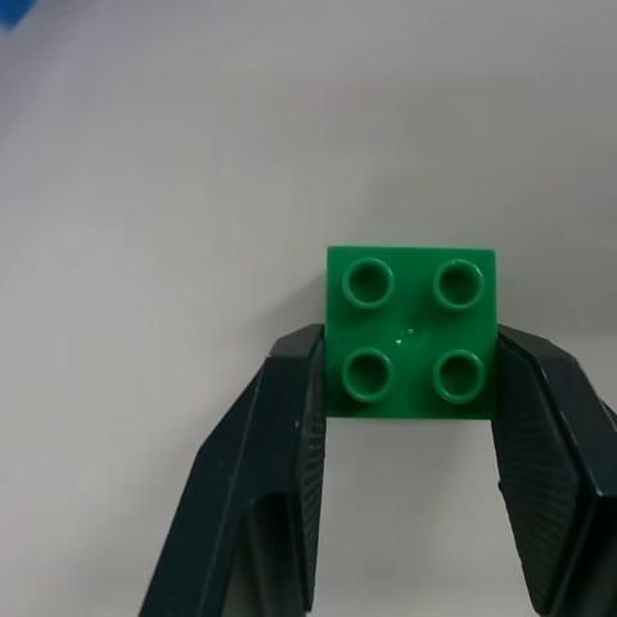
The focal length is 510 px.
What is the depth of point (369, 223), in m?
0.108
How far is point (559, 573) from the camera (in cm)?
6.5
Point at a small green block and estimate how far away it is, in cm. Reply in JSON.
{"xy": [411, 311], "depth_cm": 9.2}
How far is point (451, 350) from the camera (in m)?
0.091
